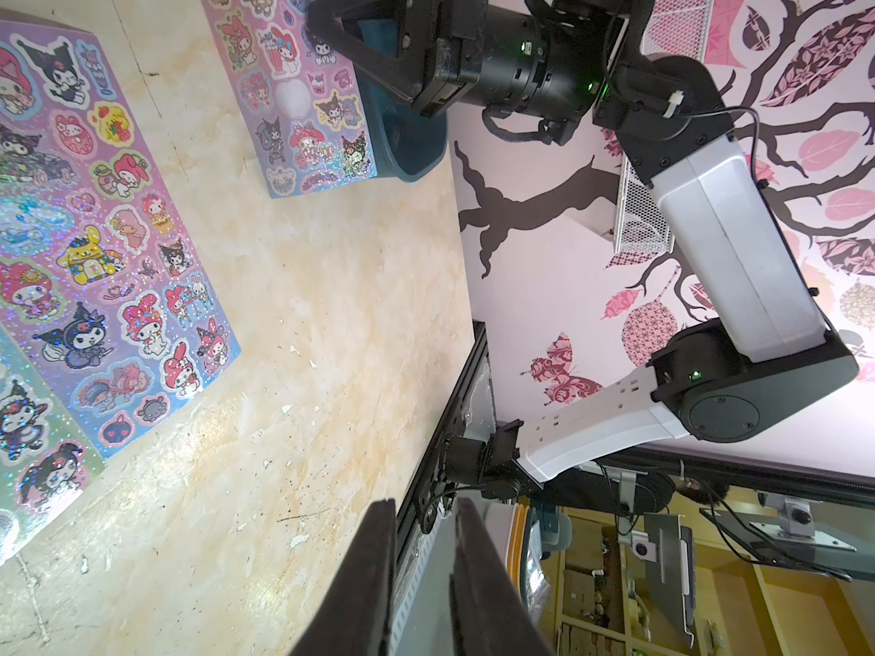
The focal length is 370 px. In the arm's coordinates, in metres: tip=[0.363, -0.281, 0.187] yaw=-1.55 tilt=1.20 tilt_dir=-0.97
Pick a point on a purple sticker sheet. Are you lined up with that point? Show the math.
Purple sticker sheet: pixel (58, 324)
Where the gripper would land if lowered straight down: (81, 444)
Gap right in the picture ≈ -0.012 m
Gap up in the picture ≈ 0.051 m
Picture right, in the arm's axes = (cos(yaw), sin(yaw)) = (cos(-1.55), sin(-1.55)) = (0.021, -1.000)
Picture up, in the arm's axes = (-sin(yaw), cos(yaw)) = (1.000, 0.021)
Move = gap right × picture right + gap up × picture up = -0.012 × (0.021, -1.000) + 0.051 × (1.000, 0.021) = (0.051, 0.013) m
New position = tip + move = (0.363, -0.281) + (0.051, 0.013) = (0.414, -0.268) m
Length of the move = √(0.051² + 0.013²) = 0.053 m
Lined up (within 0.02 m)? 0.053 ≥ 0.02, so no
